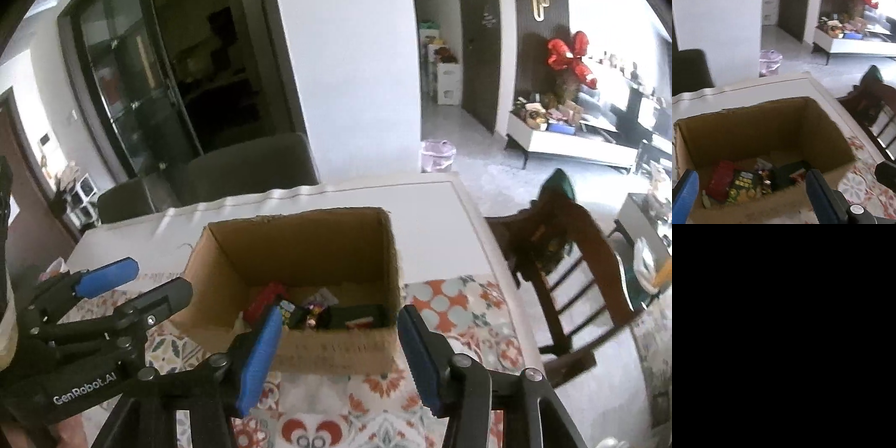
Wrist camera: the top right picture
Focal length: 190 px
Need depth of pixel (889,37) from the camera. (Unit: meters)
2.823
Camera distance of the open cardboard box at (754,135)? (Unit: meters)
0.338
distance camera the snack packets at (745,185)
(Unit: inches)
11.8
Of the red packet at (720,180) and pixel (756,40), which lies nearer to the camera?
red packet at (720,180)
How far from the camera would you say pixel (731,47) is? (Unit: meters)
1.283
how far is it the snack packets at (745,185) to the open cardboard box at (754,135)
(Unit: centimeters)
9.1
